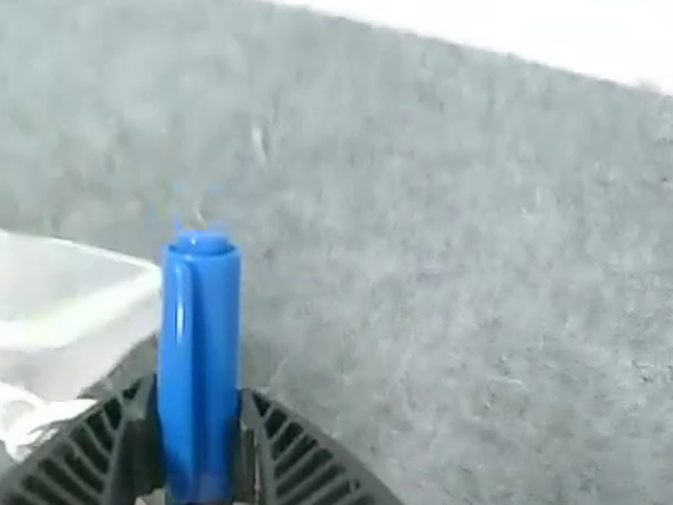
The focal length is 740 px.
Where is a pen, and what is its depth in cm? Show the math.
Location: (198, 346)
Opposite edges: (164, 452), (233, 454)
Span in pixels = √((233 − 164)² + (454 − 452)²) = 69 px
Actual span ≈ 1.1 cm
Depth = focal length × actual span / span in pixels = 740 × 1.1 / 69 = 11.8 cm
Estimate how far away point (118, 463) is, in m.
0.110
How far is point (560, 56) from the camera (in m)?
0.395
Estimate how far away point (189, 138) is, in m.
0.383
